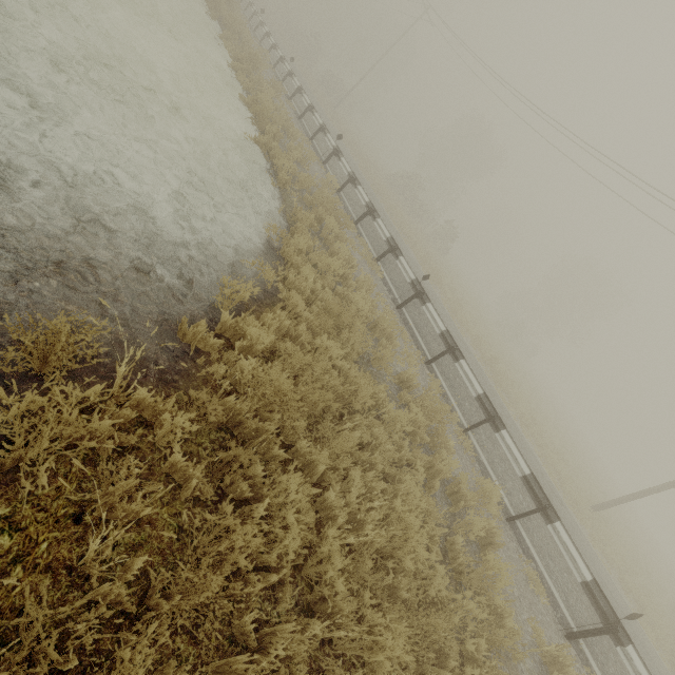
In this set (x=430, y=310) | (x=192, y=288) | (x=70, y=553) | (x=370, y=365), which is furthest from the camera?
(x=430, y=310)

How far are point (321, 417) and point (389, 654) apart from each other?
2608 millimetres

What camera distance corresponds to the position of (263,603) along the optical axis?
2.75 metres

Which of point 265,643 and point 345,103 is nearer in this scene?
point 265,643

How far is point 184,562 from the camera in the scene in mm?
2490

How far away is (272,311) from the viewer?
5.01 meters

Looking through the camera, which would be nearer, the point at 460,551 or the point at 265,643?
the point at 265,643

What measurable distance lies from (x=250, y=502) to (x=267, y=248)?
4.74 meters

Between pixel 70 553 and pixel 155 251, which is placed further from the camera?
pixel 155 251

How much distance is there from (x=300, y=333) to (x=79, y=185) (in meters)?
3.24

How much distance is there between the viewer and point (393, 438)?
5.17 meters

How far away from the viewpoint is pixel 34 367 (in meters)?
2.42

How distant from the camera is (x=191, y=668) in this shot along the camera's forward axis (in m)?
2.19

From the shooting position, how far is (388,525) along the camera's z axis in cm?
419

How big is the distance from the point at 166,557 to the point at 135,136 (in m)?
6.18

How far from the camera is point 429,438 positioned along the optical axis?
255 inches

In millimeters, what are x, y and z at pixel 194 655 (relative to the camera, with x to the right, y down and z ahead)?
(-947, 2107, 2236)

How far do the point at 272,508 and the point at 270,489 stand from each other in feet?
0.58

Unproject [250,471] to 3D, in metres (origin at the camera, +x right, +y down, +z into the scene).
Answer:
(-0.77, 1.19, 2.98)

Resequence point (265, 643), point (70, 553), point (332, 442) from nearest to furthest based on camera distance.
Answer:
point (70, 553) → point (265, 643) → point (332, 442)

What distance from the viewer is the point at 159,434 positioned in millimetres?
2773

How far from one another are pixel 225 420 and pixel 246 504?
80 cm
